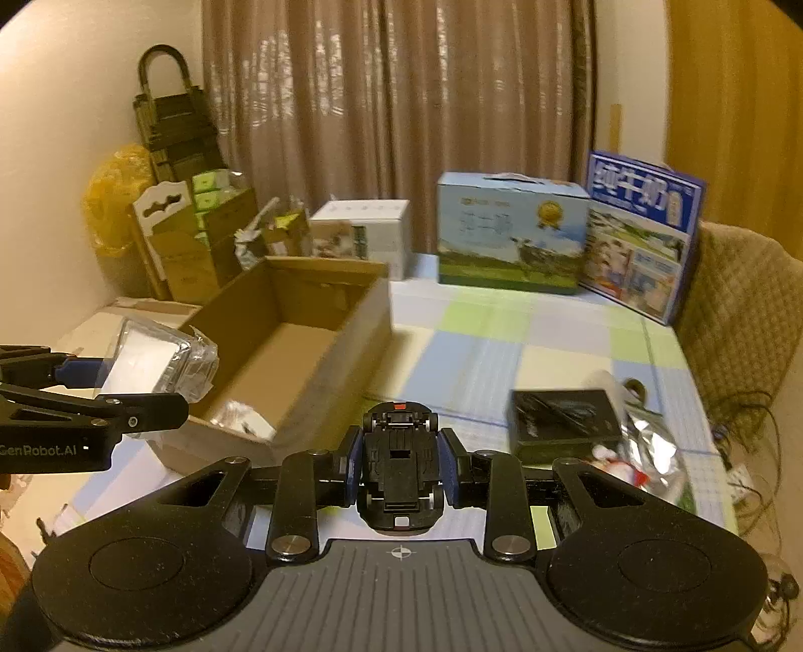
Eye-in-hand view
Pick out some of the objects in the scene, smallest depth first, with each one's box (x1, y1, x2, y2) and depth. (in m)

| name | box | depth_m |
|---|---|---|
| silver plastic wrapper | [619, 400, 688, 505] | 0.356 |
| black box | [507, 389, 621, 464] | 0.382 |
| blue milk carton box | [582, 152, 705, 324] | 0.539 |
| open cardboard box | [150, 257, 391, 473] | 0.599 |
| blue milk carton box | [438, 172, 589, 293] | 0.636 |
| white box | [310, 200, 411, 280] | 0.689 |
| yellow plastic bag | [82, 144, 154, 257] | 1.113 |
| open cardboard box | [130, 188, 257, 304] | 1.179 |
| brown curtain | [204, 0, 593, 252] | 1.440 |

